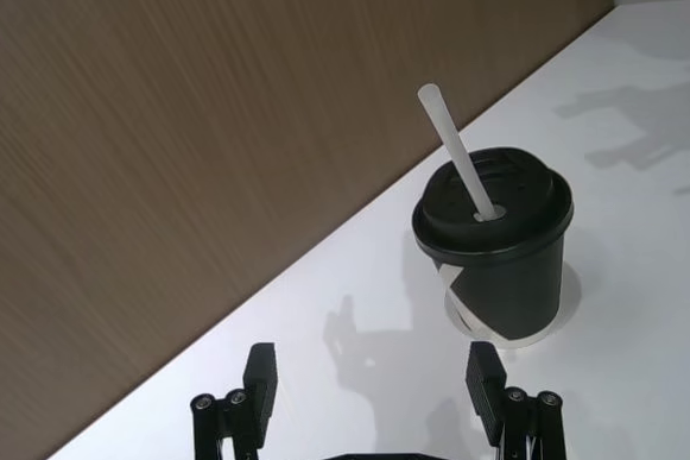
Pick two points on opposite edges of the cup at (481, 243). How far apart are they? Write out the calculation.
True span ≈ 8.3 cm
Opposite edges: (414, 233), (562, 256)
Span in pixels = √((562 - 414)² + (256 - 233)²) = 150 px
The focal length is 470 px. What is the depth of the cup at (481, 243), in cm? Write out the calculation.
Depth = focal length × true span / span in pixels = 470 × 8.3 / 150 = 26.0 cm
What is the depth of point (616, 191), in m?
0.385
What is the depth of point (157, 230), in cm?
37.4
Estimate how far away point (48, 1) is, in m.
0.282
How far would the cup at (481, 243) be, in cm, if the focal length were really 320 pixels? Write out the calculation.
Depth = focal length × true span / span in pixels = 320 × 8.3 / 150 = 17.7 cm
